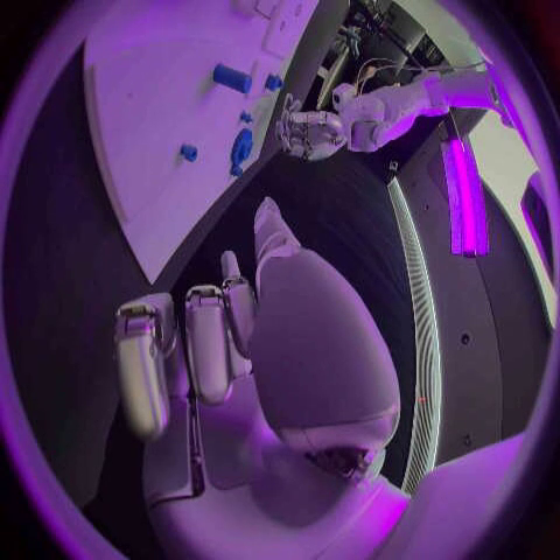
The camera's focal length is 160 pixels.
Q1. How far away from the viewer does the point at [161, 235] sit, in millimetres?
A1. 174 mm.

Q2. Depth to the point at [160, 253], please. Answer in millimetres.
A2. 190 mm.

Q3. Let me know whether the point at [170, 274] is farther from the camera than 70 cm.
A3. No.

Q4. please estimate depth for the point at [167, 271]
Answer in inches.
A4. 9.6 in.

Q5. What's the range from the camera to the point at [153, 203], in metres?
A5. 0.130 m.

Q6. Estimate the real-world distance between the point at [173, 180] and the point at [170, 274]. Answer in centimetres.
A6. 17.2 cm.

